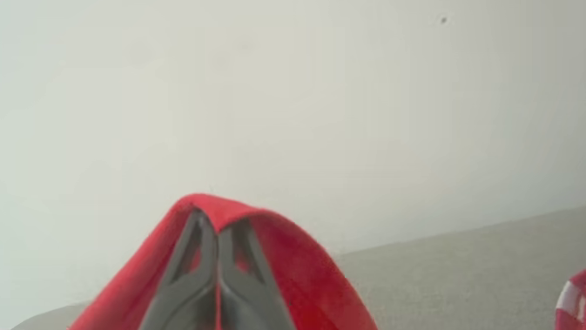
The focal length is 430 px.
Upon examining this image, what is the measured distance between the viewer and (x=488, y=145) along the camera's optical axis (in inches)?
22.01

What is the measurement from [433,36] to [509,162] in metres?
0.178

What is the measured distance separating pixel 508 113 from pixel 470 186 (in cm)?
9.7

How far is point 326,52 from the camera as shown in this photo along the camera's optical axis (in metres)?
0.573

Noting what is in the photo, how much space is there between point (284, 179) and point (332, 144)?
0.283 ft

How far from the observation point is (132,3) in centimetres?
56.3

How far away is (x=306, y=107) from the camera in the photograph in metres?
0.597

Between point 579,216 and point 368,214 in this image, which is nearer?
point 579,216

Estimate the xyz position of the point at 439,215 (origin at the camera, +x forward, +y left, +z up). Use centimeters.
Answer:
(59.7, -19.2, -6.8)

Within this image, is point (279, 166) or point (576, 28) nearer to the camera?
point (576, 28)

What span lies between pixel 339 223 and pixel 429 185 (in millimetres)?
132

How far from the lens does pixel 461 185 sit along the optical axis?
580 millimetres

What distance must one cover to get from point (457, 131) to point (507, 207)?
11.6 centimetres

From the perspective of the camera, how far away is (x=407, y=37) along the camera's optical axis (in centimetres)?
54.8

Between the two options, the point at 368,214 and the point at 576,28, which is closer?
the point at 576,28

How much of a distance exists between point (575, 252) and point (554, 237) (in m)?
0.031

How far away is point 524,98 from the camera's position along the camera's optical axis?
536 mm

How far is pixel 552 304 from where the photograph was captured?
0.332 meters

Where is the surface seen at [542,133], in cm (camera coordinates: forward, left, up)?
(54.1, -28.7, 3.5)

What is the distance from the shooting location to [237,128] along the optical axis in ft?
2.005

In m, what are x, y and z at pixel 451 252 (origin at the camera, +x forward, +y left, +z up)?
(0.450, -0.158, -0.089)
